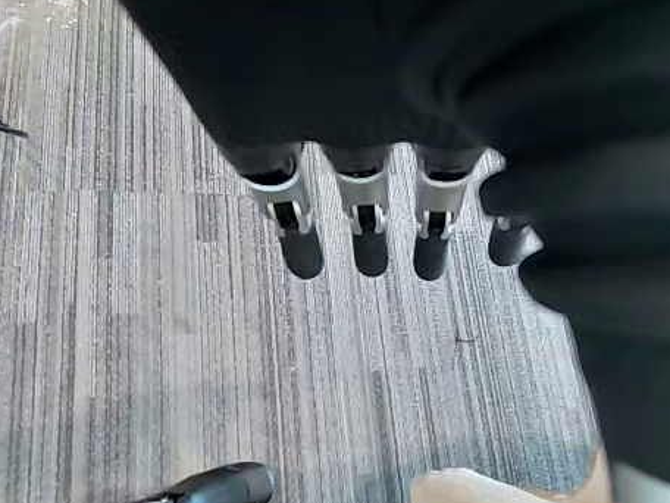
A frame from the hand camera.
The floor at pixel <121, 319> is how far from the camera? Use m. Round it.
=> Roughly 0.58 metres from the viewpoint.
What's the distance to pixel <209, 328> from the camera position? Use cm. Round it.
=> Pixel <209, 328> sits about 60 centimetres away.
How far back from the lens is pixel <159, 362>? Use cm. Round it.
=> That's 57 centimetres.
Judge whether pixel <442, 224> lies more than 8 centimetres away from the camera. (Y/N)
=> Y
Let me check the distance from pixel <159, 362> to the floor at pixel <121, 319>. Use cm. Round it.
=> About 7 centimetres.
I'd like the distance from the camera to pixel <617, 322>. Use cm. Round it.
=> I'd estimate 6 centimetres.
